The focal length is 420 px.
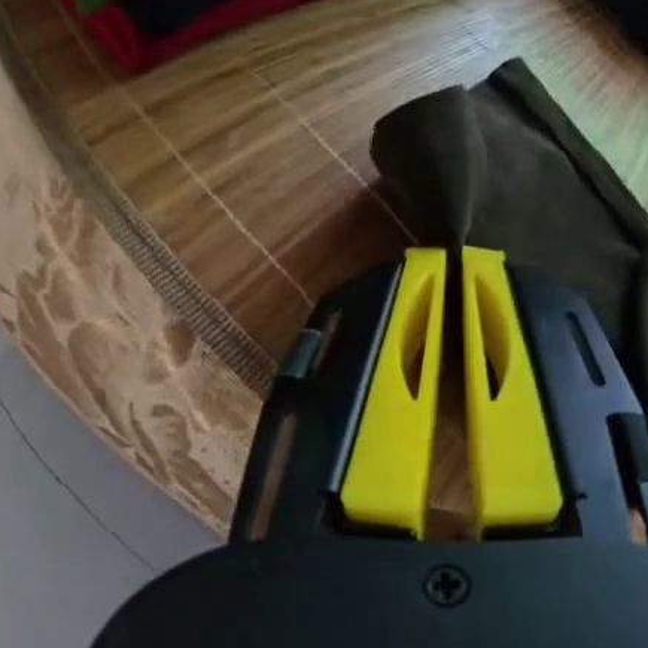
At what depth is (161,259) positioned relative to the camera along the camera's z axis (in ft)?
0.638

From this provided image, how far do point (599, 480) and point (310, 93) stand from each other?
0.856ft

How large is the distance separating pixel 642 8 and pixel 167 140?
751 mm

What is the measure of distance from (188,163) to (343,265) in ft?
0.321

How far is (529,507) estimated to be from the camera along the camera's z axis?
60 mm

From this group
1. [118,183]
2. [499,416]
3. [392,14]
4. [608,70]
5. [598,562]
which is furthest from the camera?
[608,70]

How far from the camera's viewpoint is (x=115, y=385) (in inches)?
8.94

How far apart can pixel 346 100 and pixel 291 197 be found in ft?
0.292

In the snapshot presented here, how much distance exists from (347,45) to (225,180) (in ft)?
0.510

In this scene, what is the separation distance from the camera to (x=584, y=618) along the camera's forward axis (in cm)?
4.1

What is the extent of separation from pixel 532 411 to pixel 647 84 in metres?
0.678

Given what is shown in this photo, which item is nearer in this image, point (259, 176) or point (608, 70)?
point (259, 176)

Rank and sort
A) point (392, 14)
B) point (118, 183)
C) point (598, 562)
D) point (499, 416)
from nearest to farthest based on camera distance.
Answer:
1. point (598, 562)
2. point (499, 416)
3. point (118, 183)
4. point (392, 14)

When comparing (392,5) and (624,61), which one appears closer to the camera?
(392,5)

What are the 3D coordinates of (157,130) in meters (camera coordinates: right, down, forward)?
(-0.095, -0.098, 0.209)

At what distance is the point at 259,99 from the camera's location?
23.3 cm

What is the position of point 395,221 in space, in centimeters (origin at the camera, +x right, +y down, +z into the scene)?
(4.0, -5.9, 23.6)

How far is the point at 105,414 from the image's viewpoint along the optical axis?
24.3 cm

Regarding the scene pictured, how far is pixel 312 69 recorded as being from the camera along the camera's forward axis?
0.252 m

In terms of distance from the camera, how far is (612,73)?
0.401 m

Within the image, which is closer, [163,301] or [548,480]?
[548,480]

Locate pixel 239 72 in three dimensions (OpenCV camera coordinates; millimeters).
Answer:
(-61, -151, 235)

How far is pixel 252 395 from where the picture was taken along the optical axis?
0.203 m
